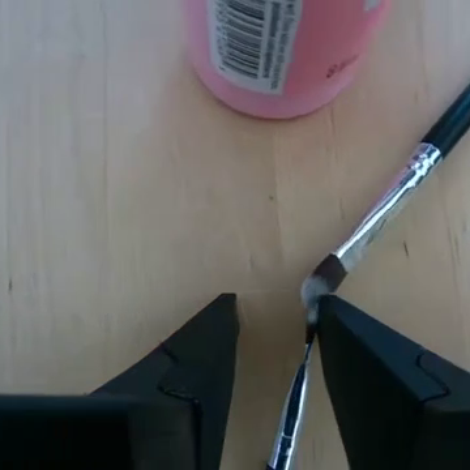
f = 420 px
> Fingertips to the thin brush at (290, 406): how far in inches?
The straight-line distance between the gripper tips and the thin brush at (290, 406) is 0.9 inches.
